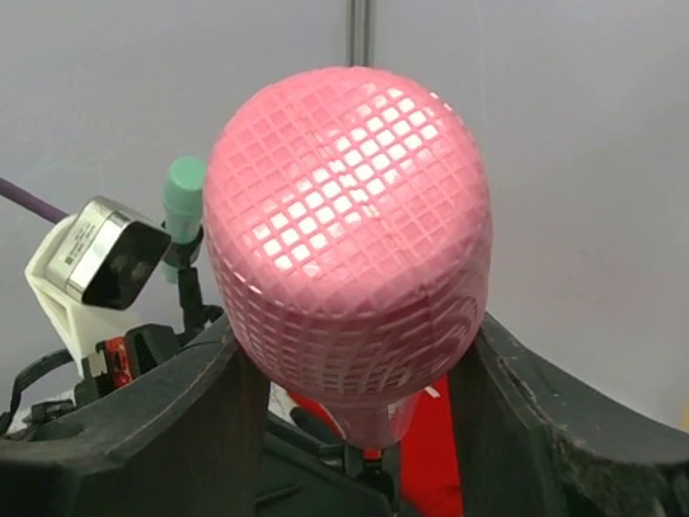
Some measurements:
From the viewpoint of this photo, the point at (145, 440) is 7.2 cm away.
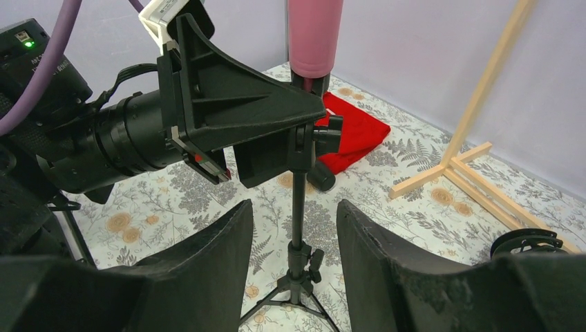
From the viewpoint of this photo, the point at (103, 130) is 20.4 cm away.
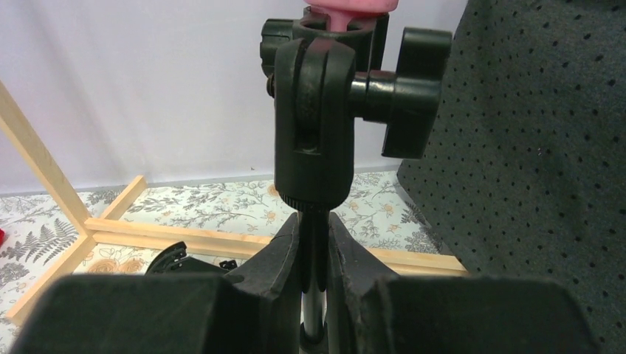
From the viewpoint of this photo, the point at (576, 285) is 27.4 cm away.
